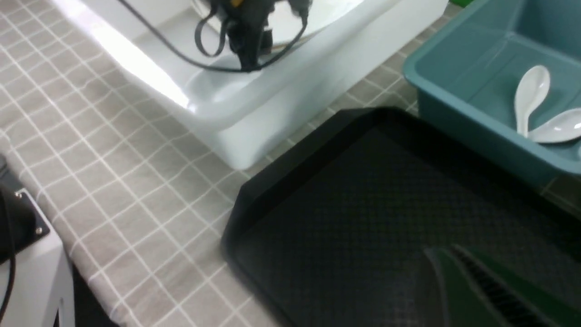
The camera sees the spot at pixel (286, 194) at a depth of 48.9 cm.
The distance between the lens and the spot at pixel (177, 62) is 63.3 cm.
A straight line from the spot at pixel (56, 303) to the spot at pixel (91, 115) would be 27.1 cm long.
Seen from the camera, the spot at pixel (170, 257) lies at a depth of 45.7 cm.
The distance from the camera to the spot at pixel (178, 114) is 42.4 cm.
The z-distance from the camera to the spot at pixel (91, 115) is 58.6 cm.
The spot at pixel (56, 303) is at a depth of 42.7 cm.
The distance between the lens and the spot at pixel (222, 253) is 45.1 cm.
